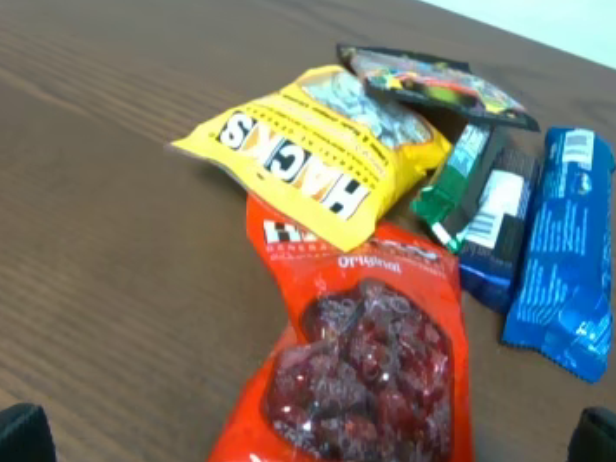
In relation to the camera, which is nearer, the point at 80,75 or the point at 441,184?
the point at 441,184

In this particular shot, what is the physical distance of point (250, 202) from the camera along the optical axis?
0.928ft

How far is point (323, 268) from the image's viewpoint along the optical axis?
24.4cm

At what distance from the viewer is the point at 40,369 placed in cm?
23.3

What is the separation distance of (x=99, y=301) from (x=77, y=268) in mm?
23

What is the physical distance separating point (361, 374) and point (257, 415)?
0.043 meters

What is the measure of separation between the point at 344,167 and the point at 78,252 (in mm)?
138

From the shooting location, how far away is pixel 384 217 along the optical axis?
13.05 inches

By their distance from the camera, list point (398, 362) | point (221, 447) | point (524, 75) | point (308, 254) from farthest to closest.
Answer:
point (524, 75) > point (308, 254) > point (398, 362) > point (221, 447)

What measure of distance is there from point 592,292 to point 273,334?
0.158 m

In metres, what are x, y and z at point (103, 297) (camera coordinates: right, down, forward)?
(-0.096, 0.031, 0.262)

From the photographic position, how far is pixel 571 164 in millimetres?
340

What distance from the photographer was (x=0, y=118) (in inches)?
13.24

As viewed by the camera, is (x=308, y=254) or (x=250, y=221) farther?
(x=250, y=221)

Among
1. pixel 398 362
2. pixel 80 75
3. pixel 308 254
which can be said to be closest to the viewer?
pixel 398 362

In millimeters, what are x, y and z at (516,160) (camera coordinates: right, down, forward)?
(137, -46, 371)

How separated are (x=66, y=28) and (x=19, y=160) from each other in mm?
154

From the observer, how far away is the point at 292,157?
287mm

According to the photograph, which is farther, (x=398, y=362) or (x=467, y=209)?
(x=467, y=209)

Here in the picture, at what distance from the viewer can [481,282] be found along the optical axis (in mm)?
296

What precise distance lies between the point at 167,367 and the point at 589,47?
1.744 ft

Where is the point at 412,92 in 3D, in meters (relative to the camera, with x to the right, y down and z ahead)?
(0.064, -0.085, 0.349)

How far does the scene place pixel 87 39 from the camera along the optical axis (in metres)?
0.415
